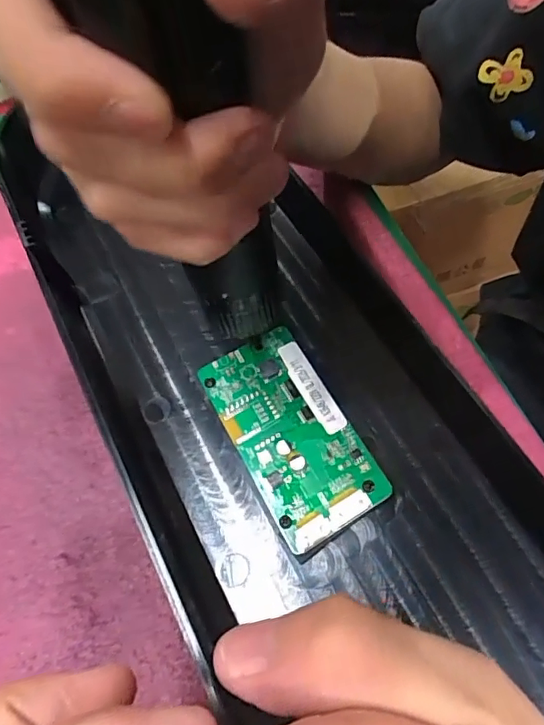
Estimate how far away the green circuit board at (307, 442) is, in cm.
23.0
